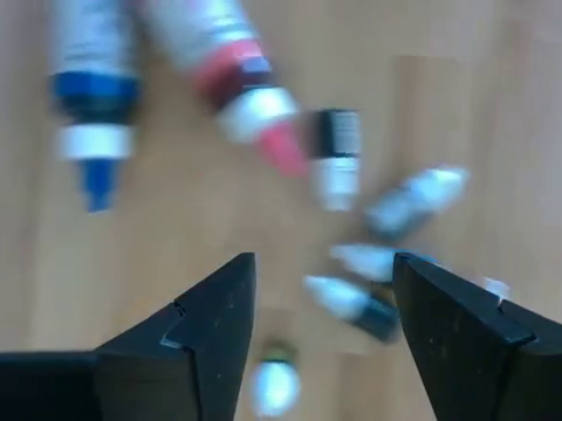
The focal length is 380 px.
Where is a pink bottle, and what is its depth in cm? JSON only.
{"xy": [203, 30], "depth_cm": 15.7}
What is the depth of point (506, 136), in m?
0.188
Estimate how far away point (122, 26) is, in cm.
18.1
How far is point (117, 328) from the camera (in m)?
0.197
